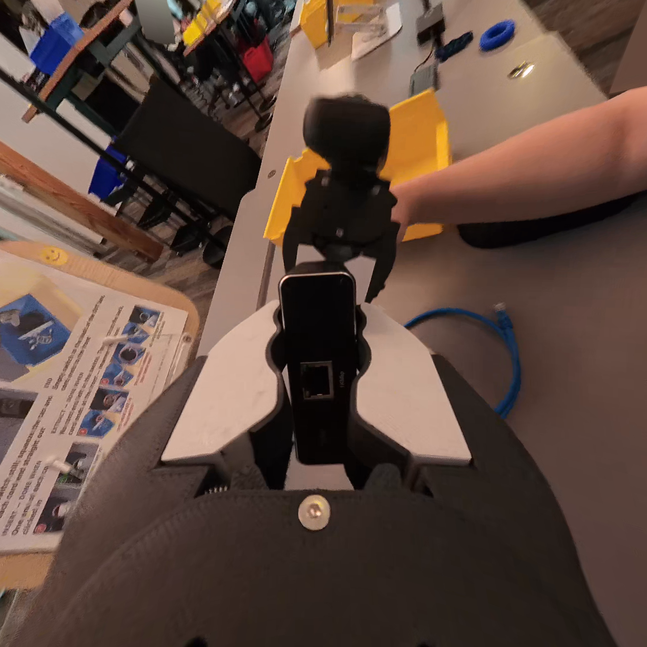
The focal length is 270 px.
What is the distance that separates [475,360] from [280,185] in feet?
1.490

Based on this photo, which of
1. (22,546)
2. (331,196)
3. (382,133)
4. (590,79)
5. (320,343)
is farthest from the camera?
(590,79)

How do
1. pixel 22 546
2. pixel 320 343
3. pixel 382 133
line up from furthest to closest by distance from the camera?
1. pixel 22 546
2. pixel 382 133
3. pixel 320 343

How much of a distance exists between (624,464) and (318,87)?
124.7 centimetres

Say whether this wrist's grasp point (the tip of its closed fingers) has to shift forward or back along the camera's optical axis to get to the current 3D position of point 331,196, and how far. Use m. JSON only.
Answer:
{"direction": "forward", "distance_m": 0.071}

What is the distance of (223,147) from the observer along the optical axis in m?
1.039

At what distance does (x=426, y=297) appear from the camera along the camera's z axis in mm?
387

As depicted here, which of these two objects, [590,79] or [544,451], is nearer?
[544,451]

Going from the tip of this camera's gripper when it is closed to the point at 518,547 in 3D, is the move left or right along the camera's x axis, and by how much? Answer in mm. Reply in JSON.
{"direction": "right", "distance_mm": 35}

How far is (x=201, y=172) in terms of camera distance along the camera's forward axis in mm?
911

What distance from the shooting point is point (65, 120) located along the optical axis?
1377 mm

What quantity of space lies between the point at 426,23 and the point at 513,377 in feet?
3.180

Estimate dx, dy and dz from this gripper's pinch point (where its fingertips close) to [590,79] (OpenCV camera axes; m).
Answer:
(0.399, -0.357, 0.262)

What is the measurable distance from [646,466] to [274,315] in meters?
0.331

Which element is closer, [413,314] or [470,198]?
[470,198]

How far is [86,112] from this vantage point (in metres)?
1.825

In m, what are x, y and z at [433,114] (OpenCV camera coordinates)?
(0.180, -0.341, 0.442)

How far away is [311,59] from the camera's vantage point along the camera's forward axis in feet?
3.703

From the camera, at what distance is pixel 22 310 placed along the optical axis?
300 millimetres

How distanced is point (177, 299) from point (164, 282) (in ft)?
8.178

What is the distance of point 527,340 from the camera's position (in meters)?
0.304

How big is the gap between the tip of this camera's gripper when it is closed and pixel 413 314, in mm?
274

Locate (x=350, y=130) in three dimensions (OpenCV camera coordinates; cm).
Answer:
(1.3, -9.4, 13.2)

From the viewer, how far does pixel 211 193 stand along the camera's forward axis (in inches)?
35.66

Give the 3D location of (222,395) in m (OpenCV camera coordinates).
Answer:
(-0.029, 0.021, 0.078)

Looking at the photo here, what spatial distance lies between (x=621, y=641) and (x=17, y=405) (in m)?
0.553

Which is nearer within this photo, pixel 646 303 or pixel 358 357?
pixel 358 357
